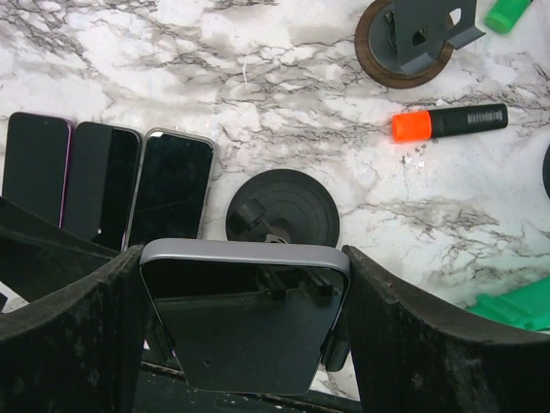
As the camera sees it, getting the orange-capped marker @ [425, 125] to the green marker @ [511, 5] takes a move of 3.0in right, 4.3in up and 0.4in back.
From the camera's view, relative to the green marker @ [511, 5], the phone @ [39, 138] is on the left.
Carrying the phone to the brown disc means a horizontal move to the right in the frame.
For the phone versus the green marker @ [511, 5] in the camera frame, the vertical direction is down.
Vertical direction in the photo, the green marker @ [511, 5] to the brown disc: down.
